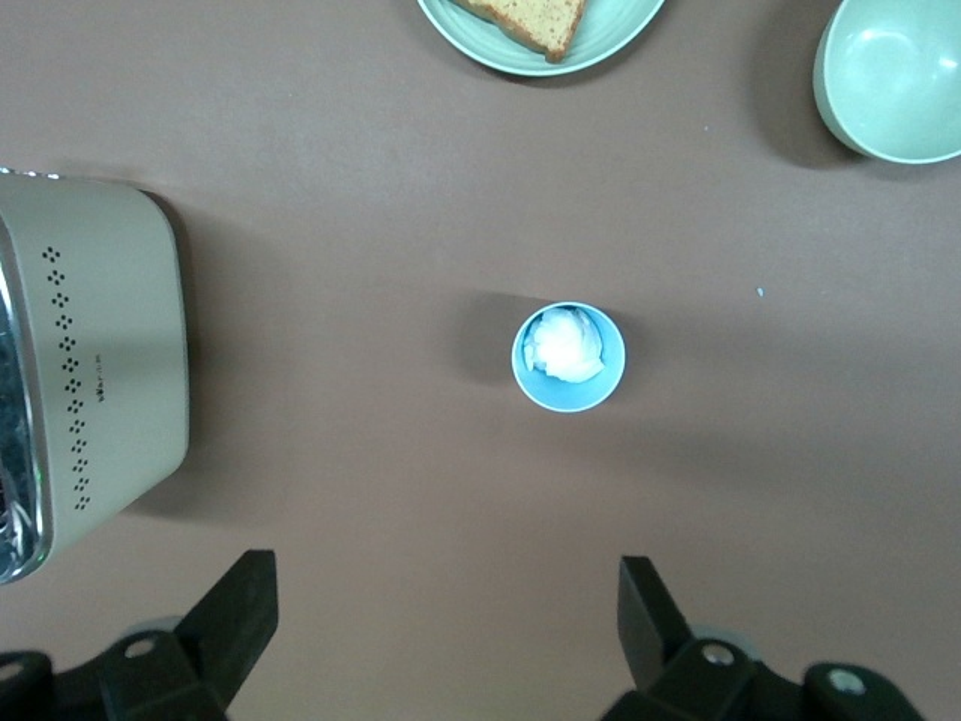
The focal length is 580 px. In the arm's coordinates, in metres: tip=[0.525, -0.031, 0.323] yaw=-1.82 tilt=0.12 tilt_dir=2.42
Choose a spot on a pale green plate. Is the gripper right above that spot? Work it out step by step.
Pale green plate: at (611, 23)
Spot straight below the gripper: (494, 365)
Offset right in the picture: about 0.089 m
Offset up in the picture: about 0.253 m
Picture right, in the arm's axes = (cos(yaw), sin(yaw)) = (cos(-1.82), sin(-1.82)) = (-0.247, -0.969)
Picture up, in the arm's axes = (-sin(yaw), cos(yaw)) = (0.969, -0.247)
Move = offset right * picture right + offset up * picture up = 0.089 * (-0.247, -0.969) + 0.253 * (0.969, -0.247) = (0.223, -0.149) m
New position = tip + move = (0.525, -0.031) + (0.223, -0.149) = (0.748, -0.180) m
Distance to move = sqrt(0.223^2 + (-0.149)^2) = 0.268 m
Lined up (within 0.02 m)? 0.268 >= 0.02, so no
